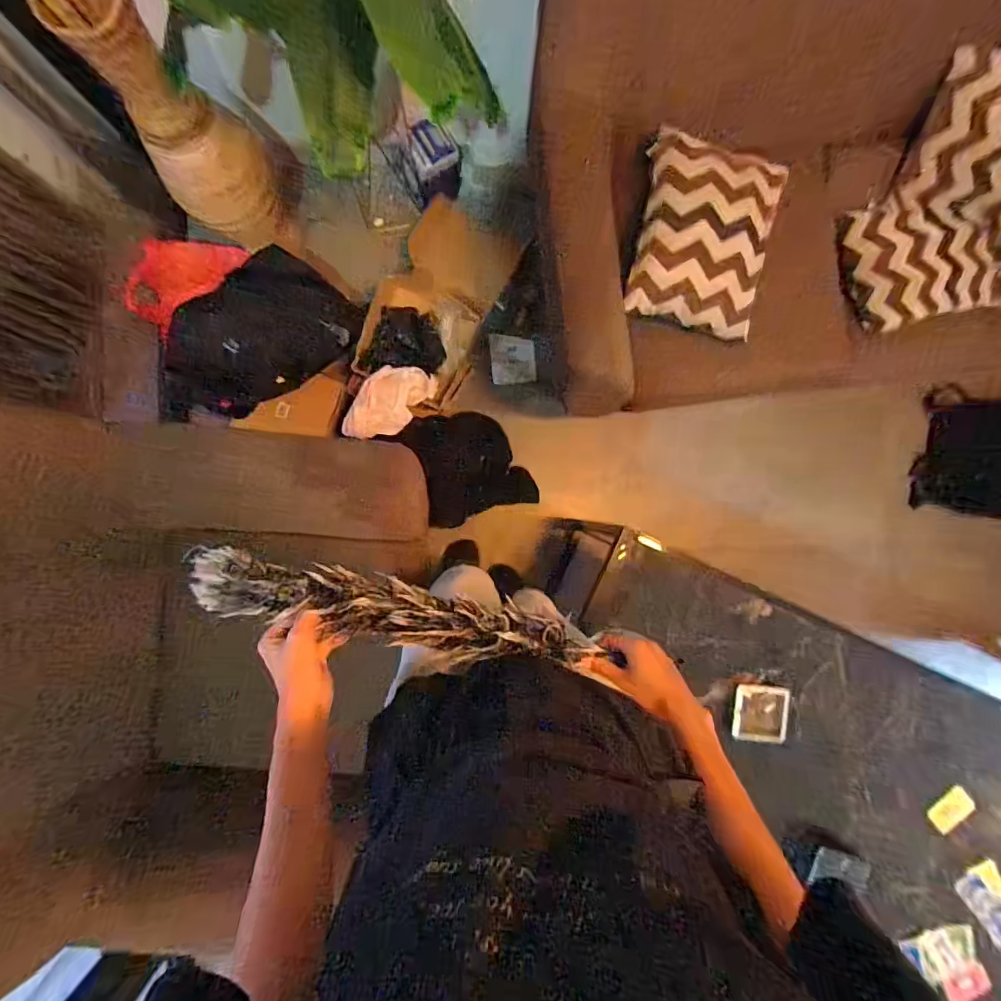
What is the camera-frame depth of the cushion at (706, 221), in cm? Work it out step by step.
Opposite edges: (721, 146), (676, 324)
True size parallel to the image plane ~ 35.5 cm
Size in the image = sqrt((721 - 676)**2 + (324 - 146)**2) = 184 px
Focal length ~ 480 px
Distance = focal length * true size / size in the image = 480 * 35.5 / 184 = 92.6 cm
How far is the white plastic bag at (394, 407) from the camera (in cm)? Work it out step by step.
Opposite edges: (417, 367), (352, 438)
True size parallel to the image plane ~ 25.0 cm
Size in the image = sqrt((417 - 352)**2 + (438 - 367)**2) = 96 px
Distance = focal length * true size / size in the image = 480 * 25.0 / 96 = 125.0 cm
